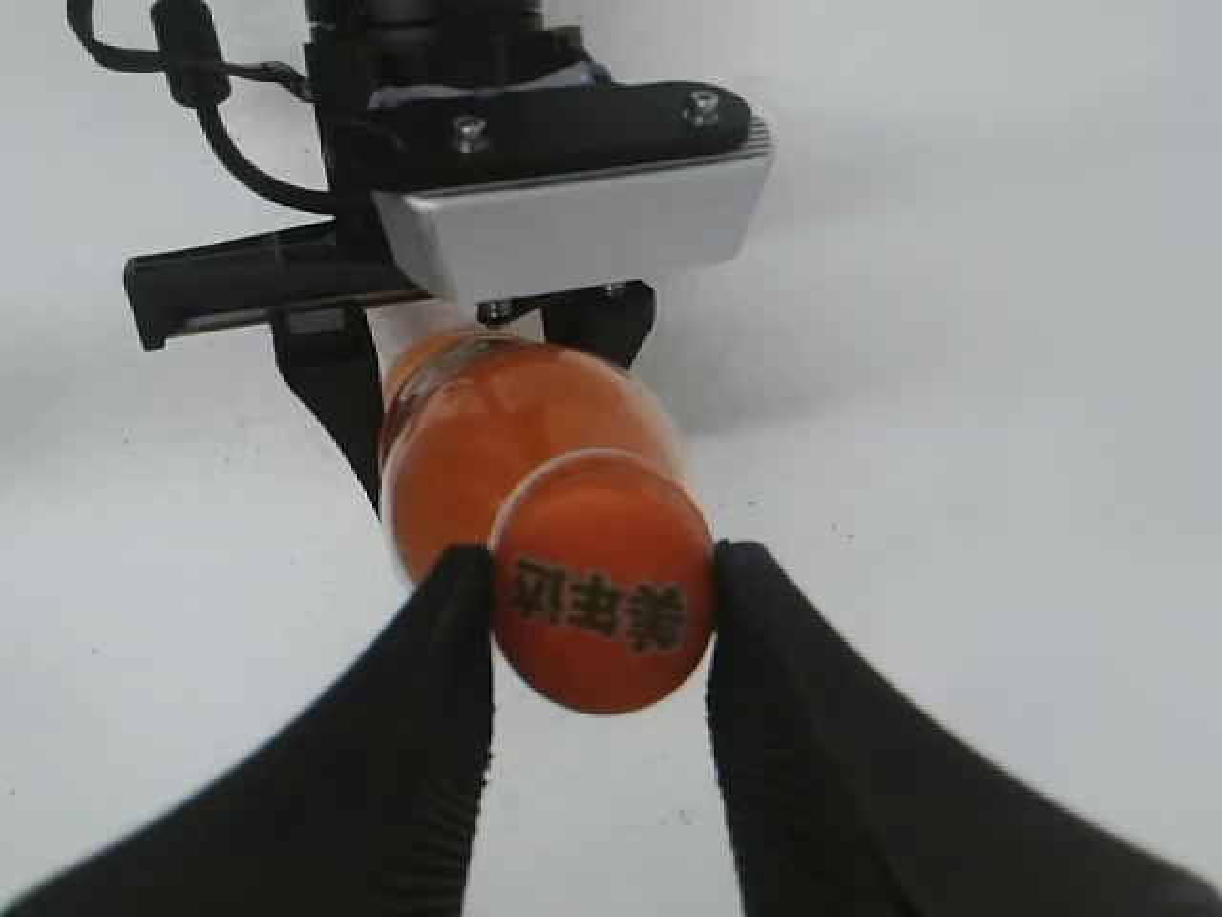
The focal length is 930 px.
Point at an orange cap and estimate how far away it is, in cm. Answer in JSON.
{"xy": [600, 543], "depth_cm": 10.9}
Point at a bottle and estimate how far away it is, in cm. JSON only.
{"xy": [575, 425], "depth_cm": 15.8}
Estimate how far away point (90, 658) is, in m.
0.328
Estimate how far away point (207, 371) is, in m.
0.325
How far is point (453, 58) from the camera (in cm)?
20.1
